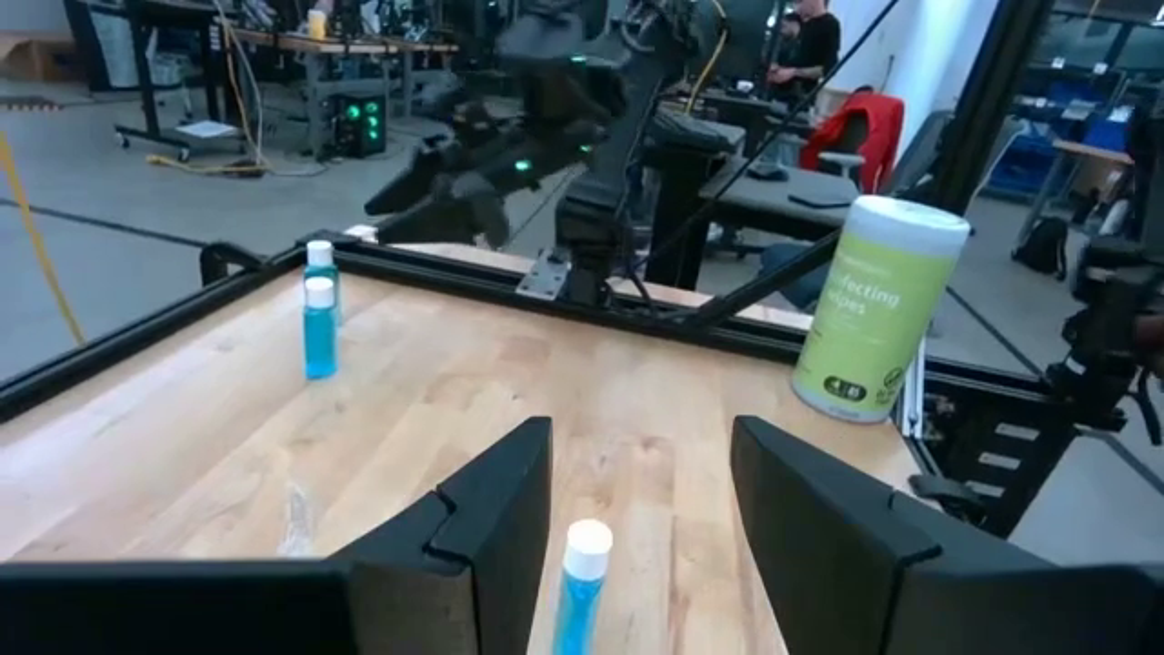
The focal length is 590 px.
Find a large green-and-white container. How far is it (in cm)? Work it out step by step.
Location: (903, 237)
Edge pixels: (832, 416), (916, 204)
Apparent size = √((916 - 832)² + (416 - 204)²) = 228 px
Real size ≈ 22.3 cm
Depth = focal length · real size / apparent size = 590 · 22.3 / 228 = 57.7 cm
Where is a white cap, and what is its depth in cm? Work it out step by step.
Location: (588, 535)
Edge pixels: (584, 579), (593, 518)
Apparent size = √((593 - 584)² + (579 - 518)²) = 62 px
Real size ≈ 3.0 cm
Depth = focal length · real size / apparent size = 590 · 3.0 / 62 = 28.5 cm
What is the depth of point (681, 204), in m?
1.239
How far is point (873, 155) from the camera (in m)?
3.289
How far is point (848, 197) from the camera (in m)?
1.405
